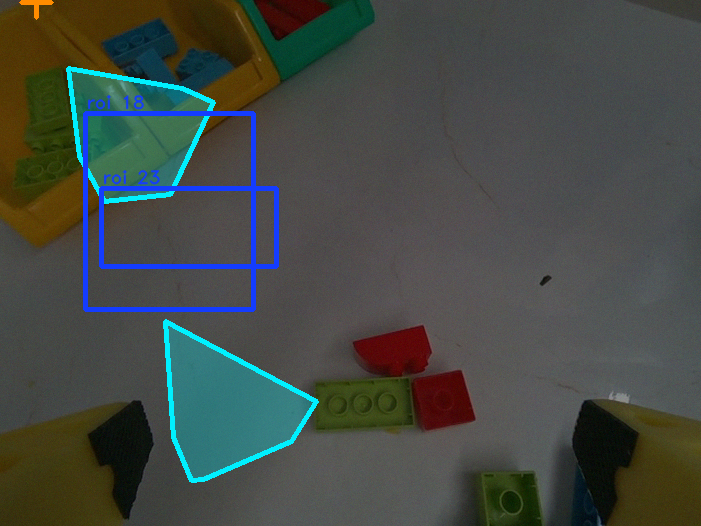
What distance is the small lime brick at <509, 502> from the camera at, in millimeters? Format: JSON {"value_mm": 245}
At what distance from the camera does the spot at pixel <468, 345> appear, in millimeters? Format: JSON {"value_mm": 304}
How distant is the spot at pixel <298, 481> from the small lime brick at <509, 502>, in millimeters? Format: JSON {"value_mm": 126}
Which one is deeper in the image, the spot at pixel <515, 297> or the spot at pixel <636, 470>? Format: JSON {"value": "spot at pixel <515, 297>"}
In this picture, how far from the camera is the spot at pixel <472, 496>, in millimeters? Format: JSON {"value_mm": 262}
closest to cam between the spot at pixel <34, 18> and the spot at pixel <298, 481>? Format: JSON {"value": "spot at pixel <298, 481>"}
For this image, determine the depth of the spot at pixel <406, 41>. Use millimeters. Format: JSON {"value_mm": 445}
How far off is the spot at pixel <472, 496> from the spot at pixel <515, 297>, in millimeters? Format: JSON {"value_mm": 139}
